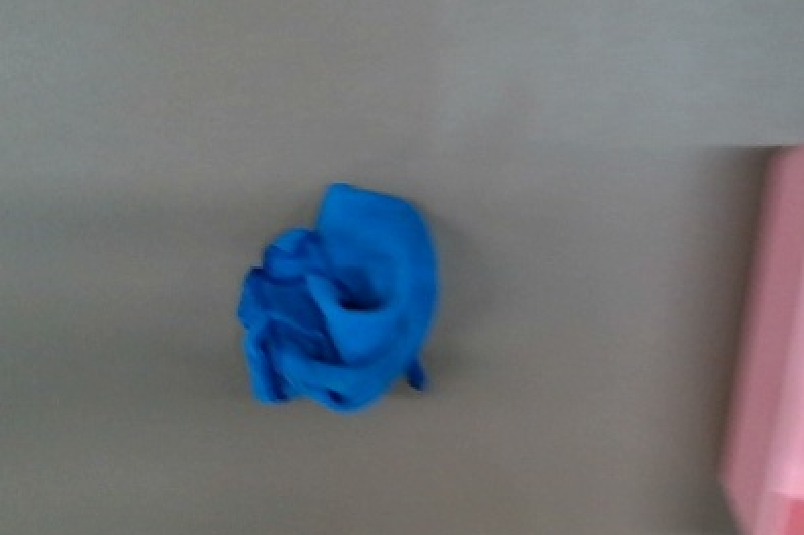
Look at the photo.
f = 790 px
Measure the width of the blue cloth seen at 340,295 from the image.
Maybe 4.4 inches.

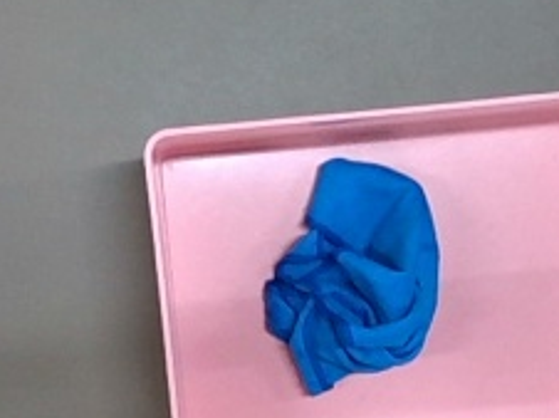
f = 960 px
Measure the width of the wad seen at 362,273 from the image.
Maybe 3.9 inches.

